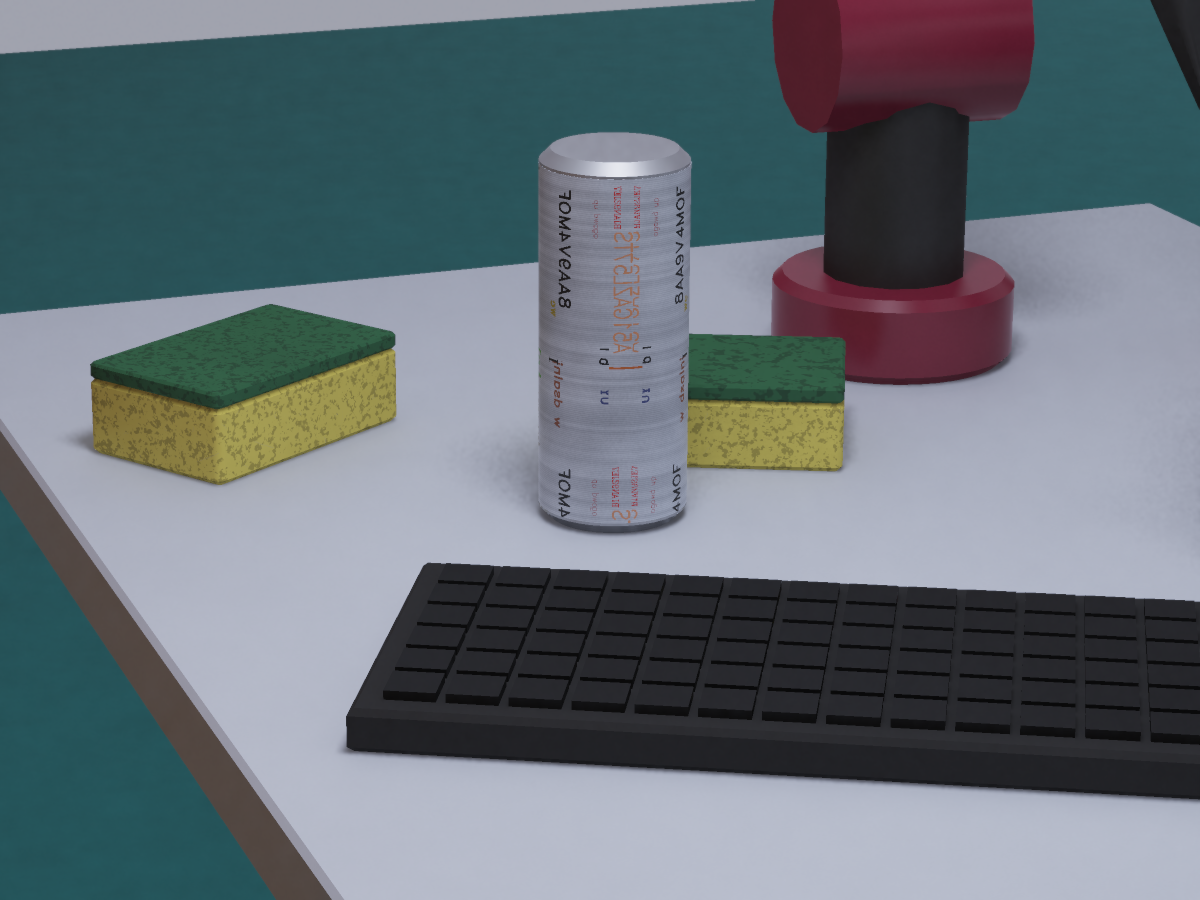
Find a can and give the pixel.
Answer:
[613,330]

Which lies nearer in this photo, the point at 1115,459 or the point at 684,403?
the point at 684,403

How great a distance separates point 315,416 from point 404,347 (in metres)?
0.140

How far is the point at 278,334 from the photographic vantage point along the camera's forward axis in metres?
1.332

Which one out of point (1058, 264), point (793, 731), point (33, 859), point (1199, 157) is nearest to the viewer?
point (793, 731)

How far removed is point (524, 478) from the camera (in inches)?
50.46

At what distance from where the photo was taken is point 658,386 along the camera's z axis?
1210mm

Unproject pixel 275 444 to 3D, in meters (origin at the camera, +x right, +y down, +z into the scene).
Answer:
(-0.120, -0.002, 1.290)

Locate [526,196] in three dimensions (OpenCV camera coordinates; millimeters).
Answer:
(-99, -343, 4703)

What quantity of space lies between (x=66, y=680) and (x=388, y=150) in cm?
199.6

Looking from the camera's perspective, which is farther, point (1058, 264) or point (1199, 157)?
point (1199, 157)

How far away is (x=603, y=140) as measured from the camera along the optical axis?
3.983 feet

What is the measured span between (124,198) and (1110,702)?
3753mm

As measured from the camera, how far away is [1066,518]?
1.243 meters

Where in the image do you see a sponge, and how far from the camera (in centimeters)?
(243, 392), 127.0 centimeters

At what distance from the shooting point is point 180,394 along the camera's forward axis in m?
1.270

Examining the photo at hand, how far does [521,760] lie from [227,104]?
426.5cm

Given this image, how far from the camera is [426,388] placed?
1.386m

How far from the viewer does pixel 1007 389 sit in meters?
1.389
